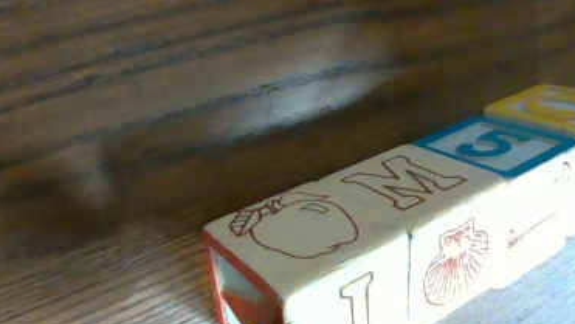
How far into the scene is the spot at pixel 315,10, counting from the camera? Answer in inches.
Its depth is about 4.3 in.

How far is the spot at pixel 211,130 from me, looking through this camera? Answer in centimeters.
Estimated at 10.2 cm.

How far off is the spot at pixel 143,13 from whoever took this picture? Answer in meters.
0.087 m.

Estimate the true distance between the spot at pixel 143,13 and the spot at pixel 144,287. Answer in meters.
0.055 m

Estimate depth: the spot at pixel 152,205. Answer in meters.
Maybe 0.099 m.

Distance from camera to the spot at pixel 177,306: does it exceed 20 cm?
No.

